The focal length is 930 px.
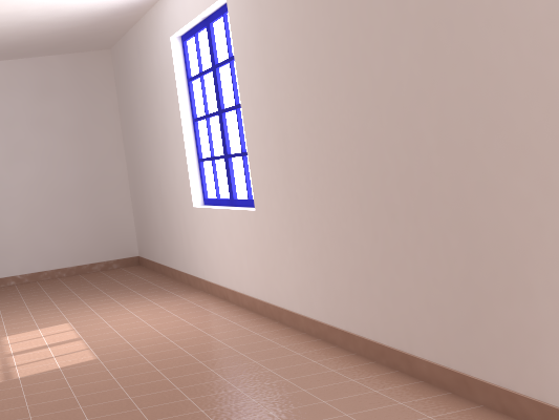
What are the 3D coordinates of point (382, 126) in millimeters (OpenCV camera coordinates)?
(453, -371, 4178)

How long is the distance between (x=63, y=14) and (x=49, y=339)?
2.97 meters

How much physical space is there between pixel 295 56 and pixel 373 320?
1.48 metres

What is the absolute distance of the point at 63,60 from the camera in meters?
10.3

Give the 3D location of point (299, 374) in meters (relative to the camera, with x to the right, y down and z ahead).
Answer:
(0.09, 0.79, 4.54)

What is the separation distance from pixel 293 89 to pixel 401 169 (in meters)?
1.27

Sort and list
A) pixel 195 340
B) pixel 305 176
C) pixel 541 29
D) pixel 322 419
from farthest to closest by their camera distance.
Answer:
pixel 195 340 > pixel 305 176 > pixel 322 419 > pixel 541 29

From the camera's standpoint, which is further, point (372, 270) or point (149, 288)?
point (149, 288)

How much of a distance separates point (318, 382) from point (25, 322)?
3.65 m

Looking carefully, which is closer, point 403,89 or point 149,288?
point 403,89

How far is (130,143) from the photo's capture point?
10.1 meters

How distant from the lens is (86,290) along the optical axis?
8.86m

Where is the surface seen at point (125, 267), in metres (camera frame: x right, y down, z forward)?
(-1.76, 0.65, 10.55)

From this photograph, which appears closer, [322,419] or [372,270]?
[322,419]

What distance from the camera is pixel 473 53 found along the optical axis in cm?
339

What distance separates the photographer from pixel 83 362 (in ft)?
17.8

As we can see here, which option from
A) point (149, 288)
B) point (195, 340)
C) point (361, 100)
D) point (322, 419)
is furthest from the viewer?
point (149, 288)

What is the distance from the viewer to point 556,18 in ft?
9.61

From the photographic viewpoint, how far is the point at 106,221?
10504 mm

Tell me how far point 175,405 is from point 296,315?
1.55m

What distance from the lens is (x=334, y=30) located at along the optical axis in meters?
4.51

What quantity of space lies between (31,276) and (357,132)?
6.67 m

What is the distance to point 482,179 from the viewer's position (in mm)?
3472
